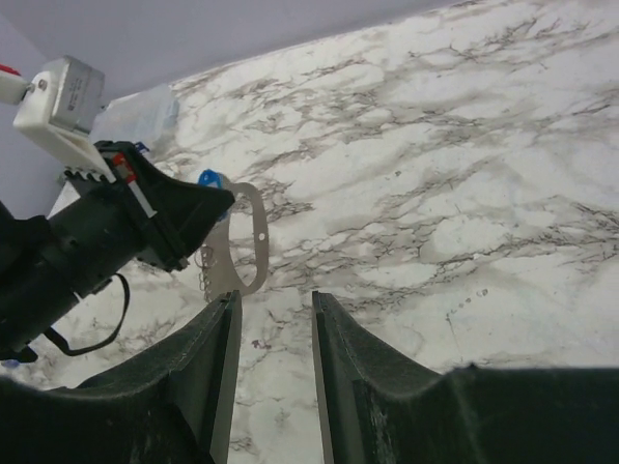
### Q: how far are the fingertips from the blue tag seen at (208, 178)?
Roughly 235 millimetres.

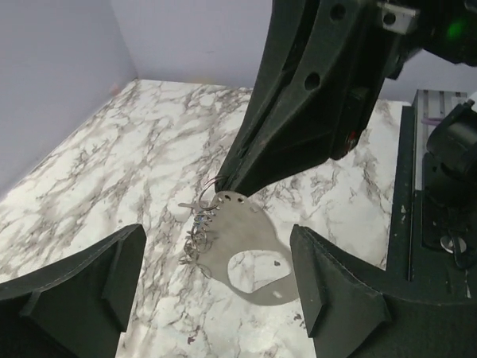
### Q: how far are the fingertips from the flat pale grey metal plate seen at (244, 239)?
Roughly 46 millimetres.

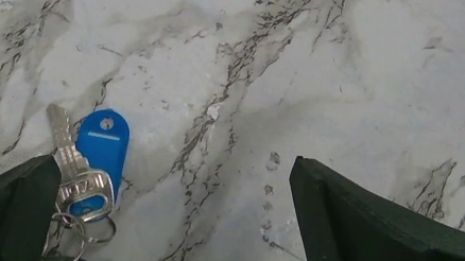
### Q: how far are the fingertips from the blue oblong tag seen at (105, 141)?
Roughly 47 millimetres.

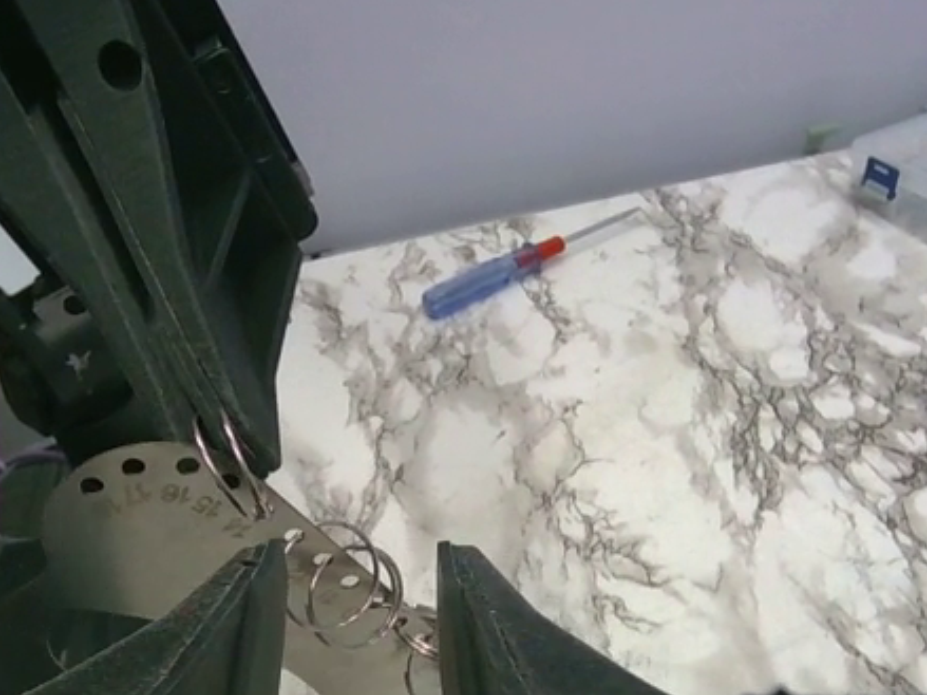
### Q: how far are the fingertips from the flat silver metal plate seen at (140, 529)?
Roughly 40 millimetres.

